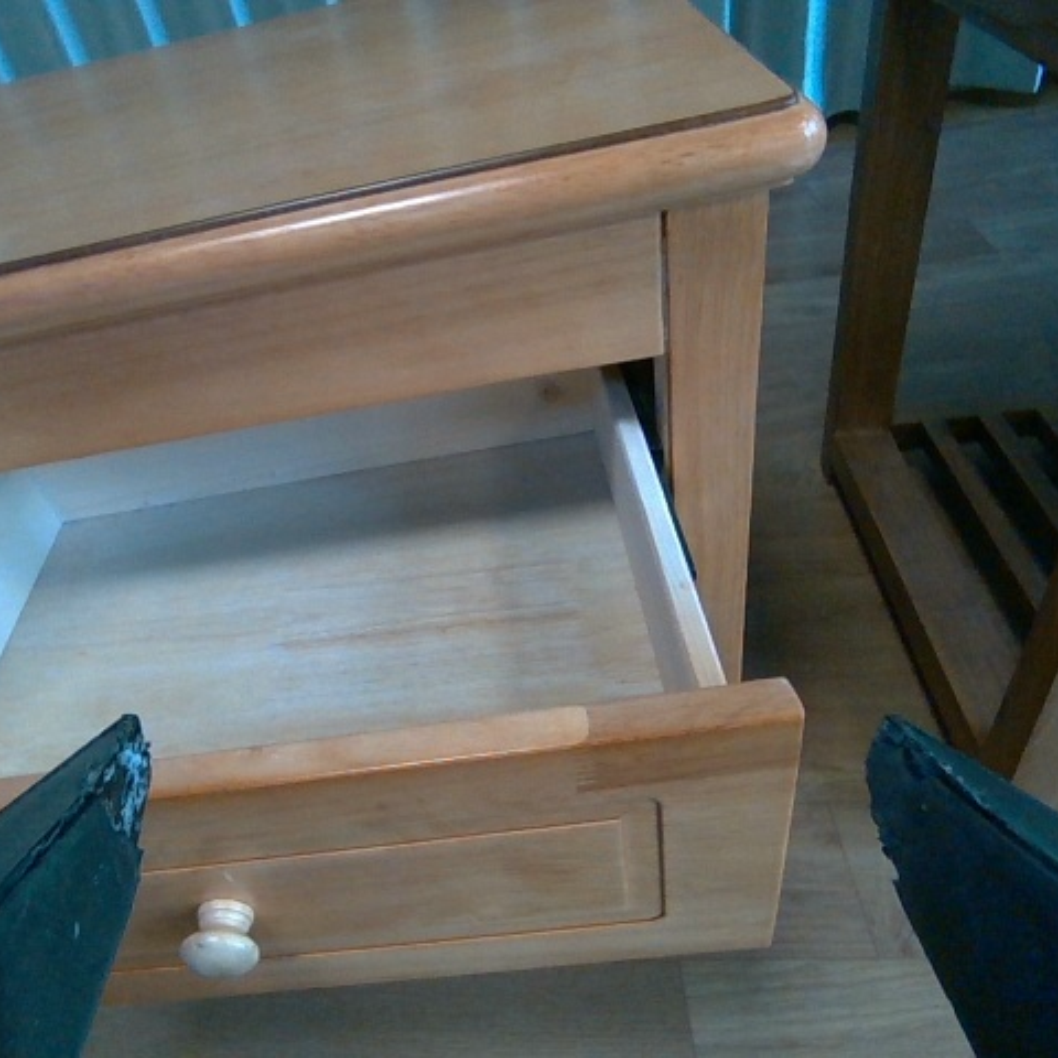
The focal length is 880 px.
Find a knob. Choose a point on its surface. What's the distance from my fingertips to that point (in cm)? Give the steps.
Where the fingertips would meet: at (487, 736), depth ~ 10.0 cm
Knob: at (223, 937), depth ~ 27.3 cm
Ahead = object depth - fingertip depth = 27.3 - 10.0 = 17.3 cm
Right of the fingertips ~ -6.9 cm
Down from the fingertips ~ 10.2 cm
Straight-line distance = sqrt(ahead**2 + right**2 + down**2) = sqrt(17.3**2 + (-6.9)**2 + 10.2**2) = 21.2 cm
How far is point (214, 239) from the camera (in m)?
0.313
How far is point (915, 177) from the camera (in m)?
0.659
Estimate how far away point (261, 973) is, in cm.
31.3
